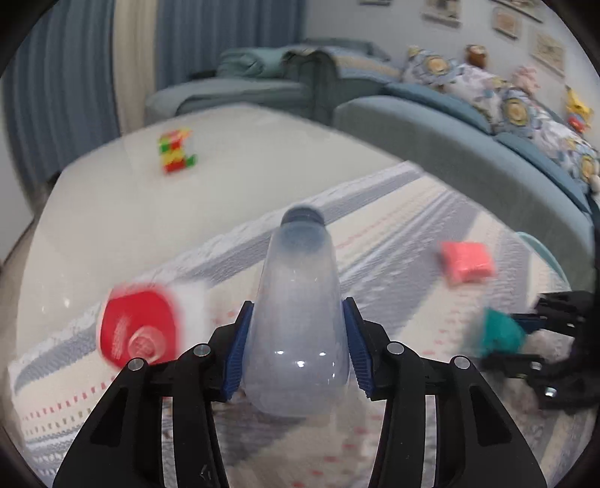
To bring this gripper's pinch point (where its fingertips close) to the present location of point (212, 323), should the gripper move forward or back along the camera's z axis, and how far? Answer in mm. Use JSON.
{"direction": "forward", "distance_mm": 25}

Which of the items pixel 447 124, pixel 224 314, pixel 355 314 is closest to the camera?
pixel 355 314

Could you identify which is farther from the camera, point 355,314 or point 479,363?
point 479,363

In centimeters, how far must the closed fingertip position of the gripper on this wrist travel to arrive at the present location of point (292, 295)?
3.6

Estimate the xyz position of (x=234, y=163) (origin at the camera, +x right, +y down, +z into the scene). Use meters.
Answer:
(-0.104, -0.134, 0.342)

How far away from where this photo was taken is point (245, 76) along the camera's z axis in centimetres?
105.1

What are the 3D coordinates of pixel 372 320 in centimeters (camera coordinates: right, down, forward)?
(5.5, 5.5, 16.4)

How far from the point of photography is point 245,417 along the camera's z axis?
0.109 metres

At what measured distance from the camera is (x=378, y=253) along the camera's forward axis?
21.6 centimetres

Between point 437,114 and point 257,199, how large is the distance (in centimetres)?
103.7

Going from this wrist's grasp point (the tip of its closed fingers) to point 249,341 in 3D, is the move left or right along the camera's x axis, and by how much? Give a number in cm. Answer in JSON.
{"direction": "left", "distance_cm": 2.0}

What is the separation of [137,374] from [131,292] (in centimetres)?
8.6

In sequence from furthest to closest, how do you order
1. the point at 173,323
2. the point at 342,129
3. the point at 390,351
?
1. the point at 342,129
2. the point at 173,323
3. the point at 390,351

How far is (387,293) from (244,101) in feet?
3.185

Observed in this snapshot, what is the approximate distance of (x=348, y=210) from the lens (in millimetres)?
263

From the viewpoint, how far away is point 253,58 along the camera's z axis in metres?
0.957

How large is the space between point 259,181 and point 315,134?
0.250m

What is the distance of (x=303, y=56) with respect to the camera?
898 mm

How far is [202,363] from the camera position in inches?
2.62

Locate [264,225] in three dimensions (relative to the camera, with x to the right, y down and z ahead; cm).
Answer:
(-3.6, -2.4, 23.7)

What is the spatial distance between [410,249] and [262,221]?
15.9cm

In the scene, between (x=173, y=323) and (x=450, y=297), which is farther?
(x=450, y=297)

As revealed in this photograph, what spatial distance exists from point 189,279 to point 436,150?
3.007 ft

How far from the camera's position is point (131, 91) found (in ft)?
3.474

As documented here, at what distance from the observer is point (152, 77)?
3.642 ft

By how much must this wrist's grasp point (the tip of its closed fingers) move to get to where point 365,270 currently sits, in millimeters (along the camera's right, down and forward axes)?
(59, -15, 69)
